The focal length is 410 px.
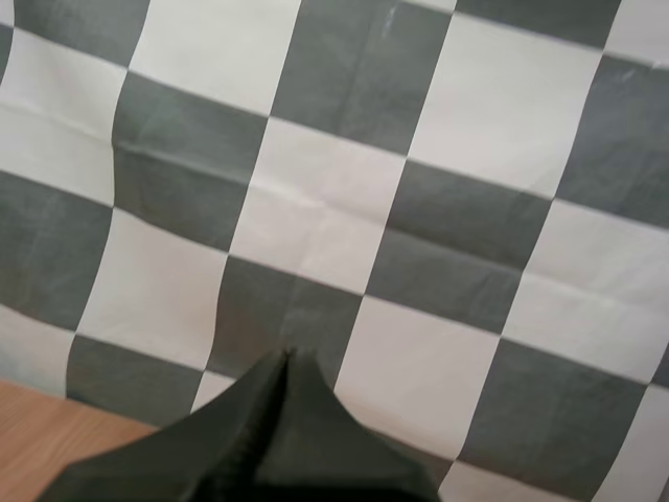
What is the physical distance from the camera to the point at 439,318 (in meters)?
0.441

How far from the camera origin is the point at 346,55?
0.421 meters

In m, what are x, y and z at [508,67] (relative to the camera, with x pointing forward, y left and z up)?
(0.409, -0.174, 0.191)

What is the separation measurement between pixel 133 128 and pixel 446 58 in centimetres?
34.1

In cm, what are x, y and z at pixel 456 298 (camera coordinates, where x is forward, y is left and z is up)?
(43.7, -12.9, -4.7)

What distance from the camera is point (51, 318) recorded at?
0.475 m

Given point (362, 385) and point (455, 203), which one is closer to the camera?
point (455, 203)

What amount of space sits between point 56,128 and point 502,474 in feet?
2.086

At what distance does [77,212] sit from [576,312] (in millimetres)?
566

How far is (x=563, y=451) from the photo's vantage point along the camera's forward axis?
1.456 feet

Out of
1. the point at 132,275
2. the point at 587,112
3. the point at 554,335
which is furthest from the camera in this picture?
the point at 132,275

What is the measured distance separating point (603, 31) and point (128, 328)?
60.3cm

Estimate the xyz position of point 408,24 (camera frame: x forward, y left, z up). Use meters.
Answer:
(0.415, -0.073, 0.238)

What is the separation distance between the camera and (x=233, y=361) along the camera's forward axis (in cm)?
47.8

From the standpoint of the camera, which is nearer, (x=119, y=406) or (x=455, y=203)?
(x=455, y=203)

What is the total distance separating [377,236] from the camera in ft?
1.433

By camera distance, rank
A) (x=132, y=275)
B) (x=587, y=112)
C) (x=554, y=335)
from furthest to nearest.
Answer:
1. (x=132, y=275)
2. (x=554, y=335)
3. (x=587, y=112)

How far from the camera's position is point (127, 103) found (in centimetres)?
43.3

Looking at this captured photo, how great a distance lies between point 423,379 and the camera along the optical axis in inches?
17.68

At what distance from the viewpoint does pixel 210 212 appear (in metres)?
0.442

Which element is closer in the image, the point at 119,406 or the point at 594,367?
the point at 594,367

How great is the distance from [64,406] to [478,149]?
0.546 meters

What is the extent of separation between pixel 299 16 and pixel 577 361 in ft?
1.540
